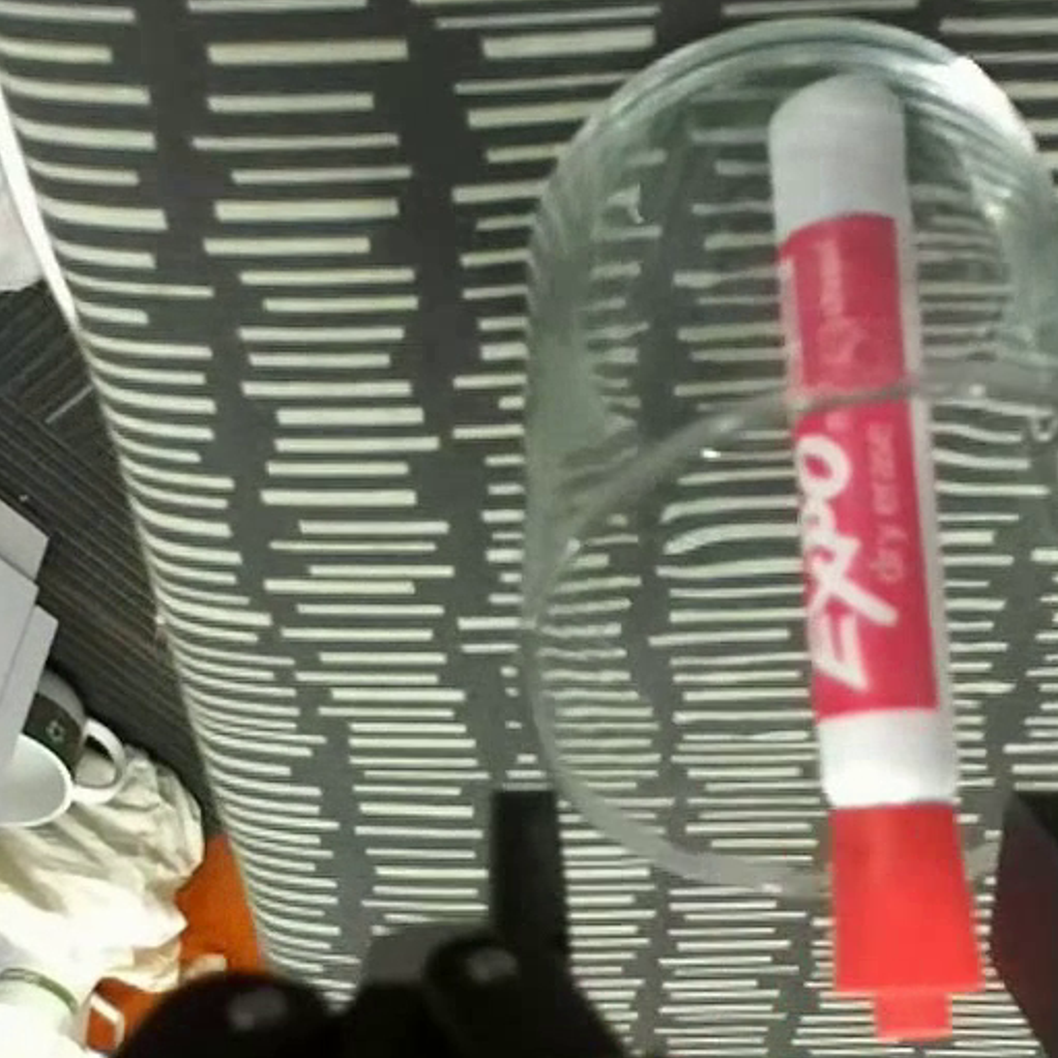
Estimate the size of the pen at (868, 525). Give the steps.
True size ≈ 13.2 cm
Edges: (830, 77), (913, 1043)
Apparent size = sqrt((913 - 830)^2 + (1043 - 77)^2) = 970 px
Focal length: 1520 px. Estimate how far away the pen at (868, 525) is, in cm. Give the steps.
Distance from the camera = focal length * true size / apparent size = 1520 * 13.2 / 970 = 20.7 cm
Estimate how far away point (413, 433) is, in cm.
25.2
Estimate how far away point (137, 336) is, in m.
0.24
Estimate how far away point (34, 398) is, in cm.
91.5
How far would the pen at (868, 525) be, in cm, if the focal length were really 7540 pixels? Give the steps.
Distance from the camera = focal length * true size / apparent size = 7540 * 13.2 / 970 = 102.6 cm
